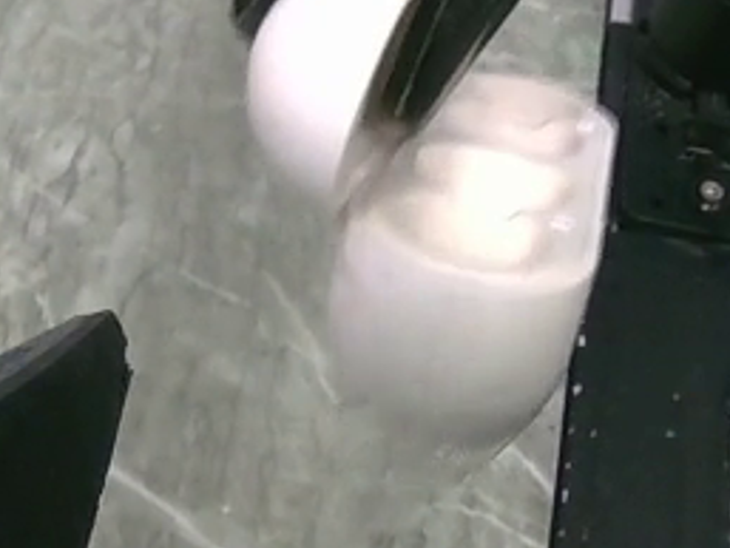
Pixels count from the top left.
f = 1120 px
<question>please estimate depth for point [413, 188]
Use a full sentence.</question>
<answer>Point [413, 188] lies at roughly 10.8cm from the camera.</answer>
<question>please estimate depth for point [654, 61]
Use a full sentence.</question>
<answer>Point [654, 61] lies at roughly 47.3cm from the camera.</answer>
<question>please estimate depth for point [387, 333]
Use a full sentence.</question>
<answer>Point [387, 333] lies at roughly 9.8cm from the camera.</answer>
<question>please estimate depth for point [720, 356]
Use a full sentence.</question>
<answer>Point [720, 356] lies at roughly 41.2cm from the camera.</answer>
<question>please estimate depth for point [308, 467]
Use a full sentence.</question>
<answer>Point [308, 467] lies at roughly 38.5cm from the camera.</answer>
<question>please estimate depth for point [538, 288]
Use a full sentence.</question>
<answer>Point [538, 288] lies at roughly 9.6cm from the camera.</answer>
